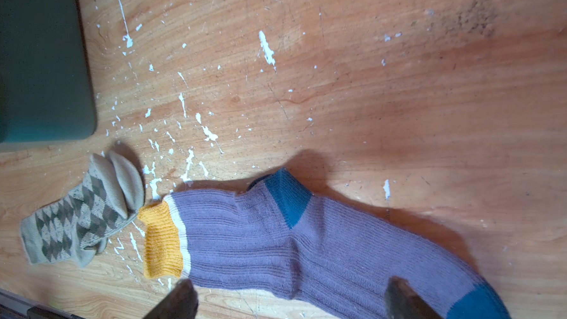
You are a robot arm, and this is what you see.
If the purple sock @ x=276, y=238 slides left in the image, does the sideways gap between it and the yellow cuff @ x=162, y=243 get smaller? yes
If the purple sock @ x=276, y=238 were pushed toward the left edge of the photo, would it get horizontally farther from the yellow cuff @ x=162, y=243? no
